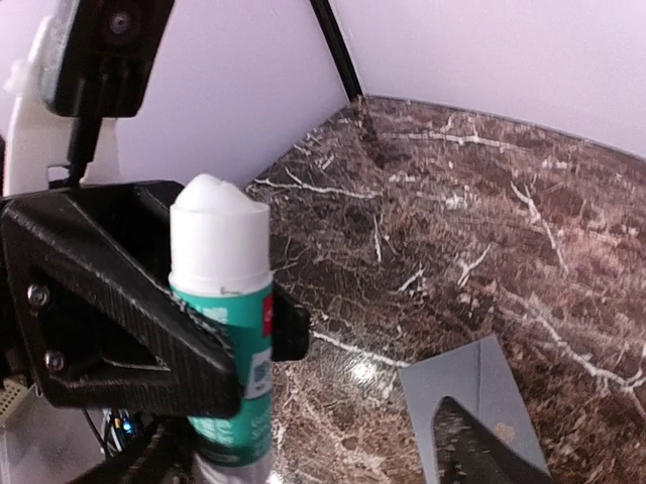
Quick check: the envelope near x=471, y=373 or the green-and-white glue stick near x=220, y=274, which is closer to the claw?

the green-and-white glue stick

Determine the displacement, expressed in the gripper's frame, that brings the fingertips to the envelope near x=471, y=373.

0.156 m right, 0.161 m down and 0.156 m forward

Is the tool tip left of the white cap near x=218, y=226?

no

